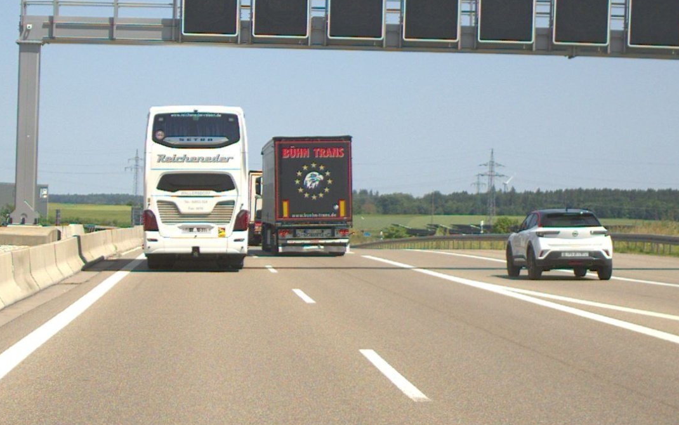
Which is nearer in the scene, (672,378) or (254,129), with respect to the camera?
(672,378)

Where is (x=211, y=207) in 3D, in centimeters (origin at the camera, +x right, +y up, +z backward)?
(-300, 12, -5100)

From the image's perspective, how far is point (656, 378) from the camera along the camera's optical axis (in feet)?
63.4

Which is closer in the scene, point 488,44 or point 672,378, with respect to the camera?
point 672,378

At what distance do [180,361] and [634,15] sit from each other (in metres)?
34.8

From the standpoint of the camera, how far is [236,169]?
5108 cm

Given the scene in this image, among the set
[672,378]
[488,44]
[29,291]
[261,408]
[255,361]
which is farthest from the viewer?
[488,44]

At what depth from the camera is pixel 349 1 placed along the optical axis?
176ft

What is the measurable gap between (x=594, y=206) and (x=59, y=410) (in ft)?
104

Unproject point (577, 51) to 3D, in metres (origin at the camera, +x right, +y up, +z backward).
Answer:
(5.91, 3.96, -54.45)

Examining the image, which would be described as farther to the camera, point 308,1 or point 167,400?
point 308,1

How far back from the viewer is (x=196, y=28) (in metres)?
53.8

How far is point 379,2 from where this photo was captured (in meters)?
54.1

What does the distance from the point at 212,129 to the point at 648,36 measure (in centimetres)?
1127

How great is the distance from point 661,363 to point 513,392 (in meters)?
3.61

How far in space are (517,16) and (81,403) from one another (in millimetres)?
38698

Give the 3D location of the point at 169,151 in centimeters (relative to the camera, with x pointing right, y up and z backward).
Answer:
(-398, 142, -5094)

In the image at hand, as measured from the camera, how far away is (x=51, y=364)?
2047 centimetres

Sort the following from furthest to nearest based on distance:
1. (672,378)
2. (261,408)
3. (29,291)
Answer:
1. (29,291)
2. (672,378)
3. (261,408)

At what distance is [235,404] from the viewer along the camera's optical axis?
16.7 meters

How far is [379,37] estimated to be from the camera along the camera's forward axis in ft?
177

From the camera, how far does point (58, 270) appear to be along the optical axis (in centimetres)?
4135

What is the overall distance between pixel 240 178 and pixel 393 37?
597cm
